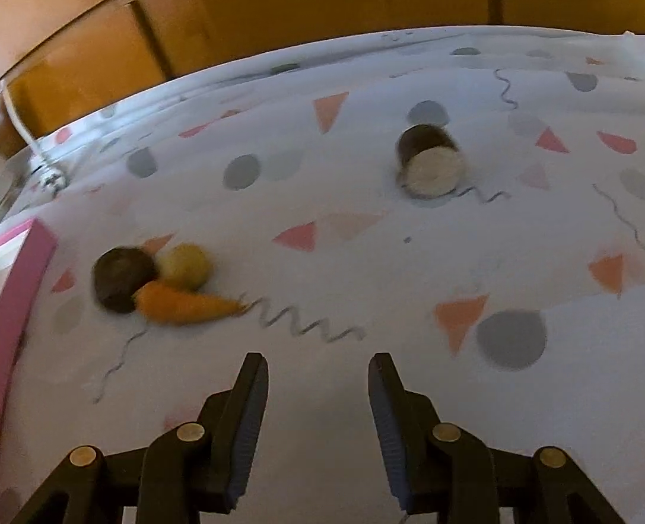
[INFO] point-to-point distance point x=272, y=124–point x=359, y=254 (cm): 13
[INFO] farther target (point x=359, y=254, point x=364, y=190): point x=364, y=190
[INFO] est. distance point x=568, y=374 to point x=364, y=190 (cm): 15
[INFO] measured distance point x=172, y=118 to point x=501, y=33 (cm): 36
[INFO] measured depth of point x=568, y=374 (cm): 12
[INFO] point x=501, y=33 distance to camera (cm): 29
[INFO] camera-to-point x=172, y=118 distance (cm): 33
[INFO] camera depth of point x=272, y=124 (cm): 25
